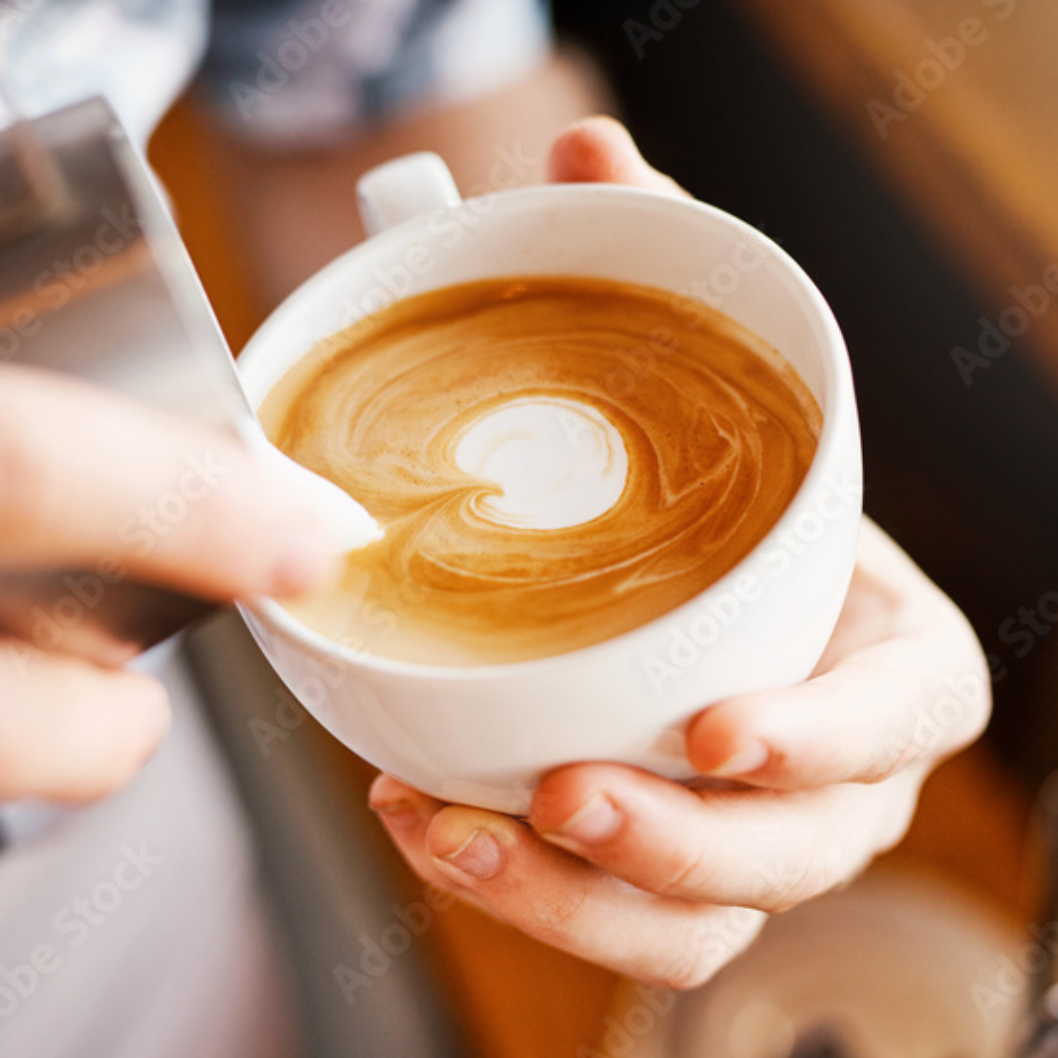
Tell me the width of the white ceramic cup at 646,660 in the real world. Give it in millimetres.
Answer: That'd be about 99 mm.
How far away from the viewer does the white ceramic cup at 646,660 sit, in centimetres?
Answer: It's about 23.9 cm away.
